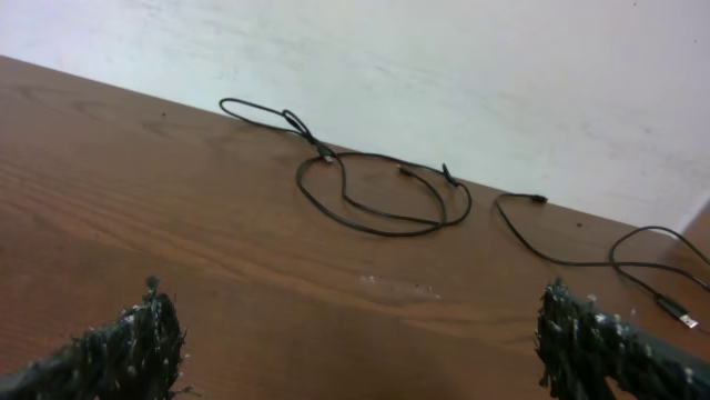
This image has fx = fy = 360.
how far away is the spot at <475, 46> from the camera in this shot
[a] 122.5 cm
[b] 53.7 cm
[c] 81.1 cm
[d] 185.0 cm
b
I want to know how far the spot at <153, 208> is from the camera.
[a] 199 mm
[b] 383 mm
b
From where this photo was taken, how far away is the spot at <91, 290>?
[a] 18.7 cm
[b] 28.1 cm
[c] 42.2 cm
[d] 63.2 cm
b
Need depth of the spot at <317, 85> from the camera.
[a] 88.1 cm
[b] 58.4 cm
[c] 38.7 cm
b
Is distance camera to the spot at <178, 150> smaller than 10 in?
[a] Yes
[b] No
b
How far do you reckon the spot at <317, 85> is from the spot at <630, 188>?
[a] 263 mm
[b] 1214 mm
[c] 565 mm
c
